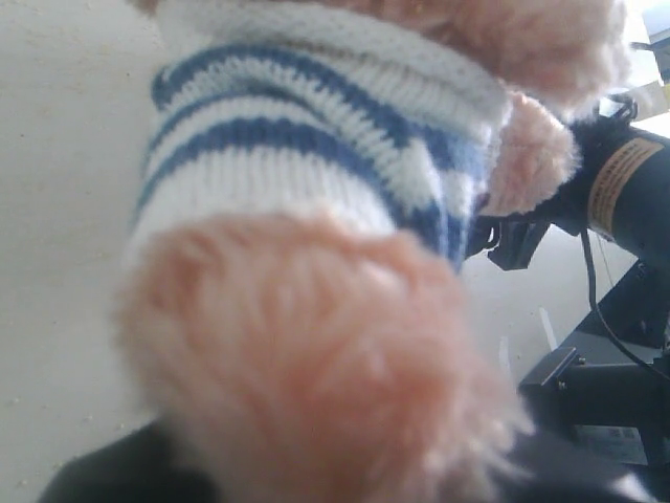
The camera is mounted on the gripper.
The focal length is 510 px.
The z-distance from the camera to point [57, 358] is 23.9 centimetres.
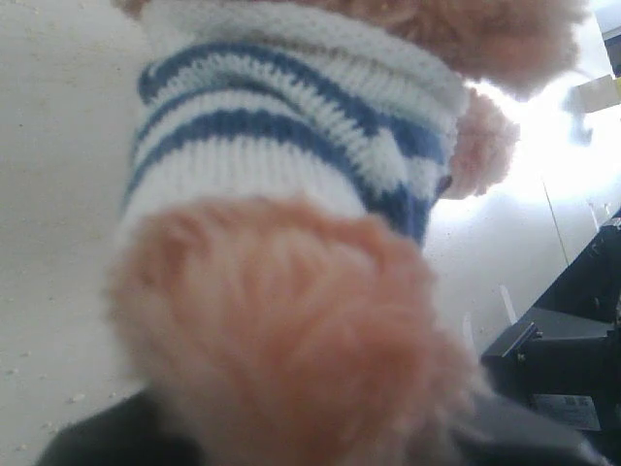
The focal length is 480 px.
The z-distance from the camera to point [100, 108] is 28.7 centimetres.
